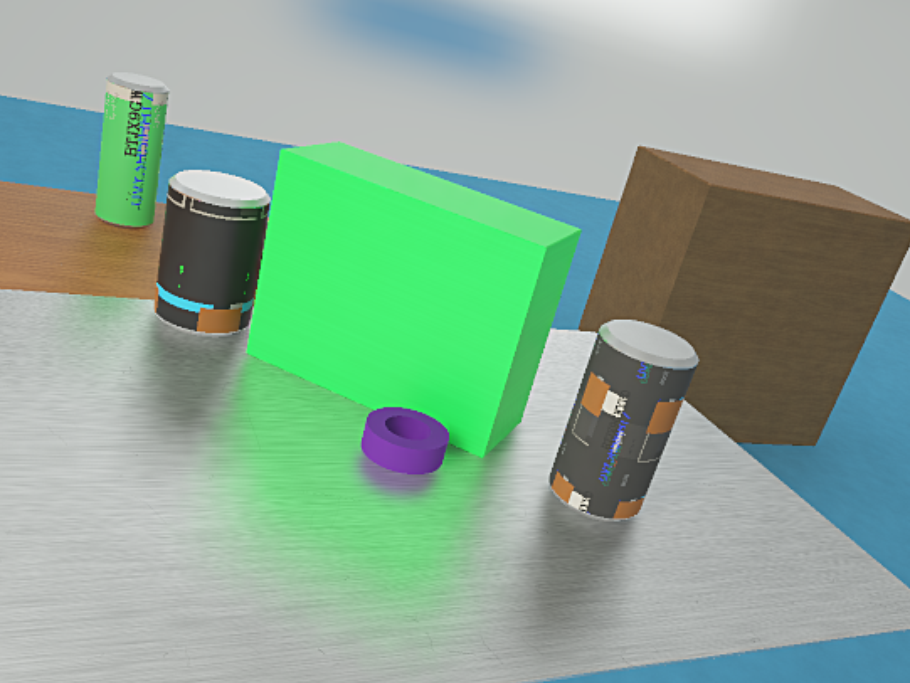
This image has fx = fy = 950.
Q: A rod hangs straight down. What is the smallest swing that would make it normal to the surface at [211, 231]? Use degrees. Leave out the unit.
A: 90
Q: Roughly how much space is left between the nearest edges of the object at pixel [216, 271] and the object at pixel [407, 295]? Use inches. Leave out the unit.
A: 0.9
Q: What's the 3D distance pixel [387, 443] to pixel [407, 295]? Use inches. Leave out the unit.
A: 4.2
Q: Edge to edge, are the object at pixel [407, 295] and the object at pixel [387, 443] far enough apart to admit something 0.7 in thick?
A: no
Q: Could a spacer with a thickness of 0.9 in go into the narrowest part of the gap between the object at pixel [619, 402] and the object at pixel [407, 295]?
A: yes
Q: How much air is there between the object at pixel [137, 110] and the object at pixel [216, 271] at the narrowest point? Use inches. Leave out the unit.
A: 6.4
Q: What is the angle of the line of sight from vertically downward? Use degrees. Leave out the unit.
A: 69
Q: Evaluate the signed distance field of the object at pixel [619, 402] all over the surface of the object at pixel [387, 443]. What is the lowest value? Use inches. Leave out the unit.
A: 2.9
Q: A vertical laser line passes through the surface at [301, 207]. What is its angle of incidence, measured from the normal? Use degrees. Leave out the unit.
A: 90
